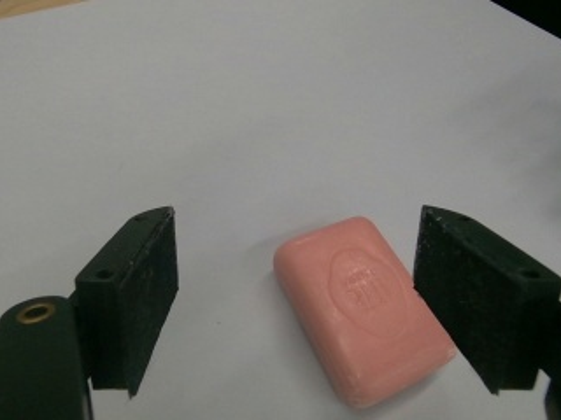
Prompt: Locate a pink soap bar with one point.
Response: <362, 310>

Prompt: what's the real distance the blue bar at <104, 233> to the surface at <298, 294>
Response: not in frame

